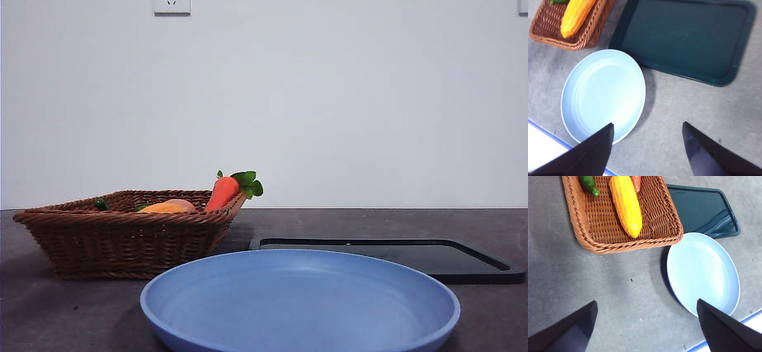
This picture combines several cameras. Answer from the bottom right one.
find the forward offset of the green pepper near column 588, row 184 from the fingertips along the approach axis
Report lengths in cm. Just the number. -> 23.3
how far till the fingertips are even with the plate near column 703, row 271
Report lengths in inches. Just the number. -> 10.4
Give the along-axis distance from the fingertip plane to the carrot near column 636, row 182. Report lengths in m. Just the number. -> 0.299
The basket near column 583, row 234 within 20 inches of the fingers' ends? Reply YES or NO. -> YES
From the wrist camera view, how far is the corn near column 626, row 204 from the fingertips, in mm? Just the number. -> 230
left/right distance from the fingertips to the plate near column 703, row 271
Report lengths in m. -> 0.134 right
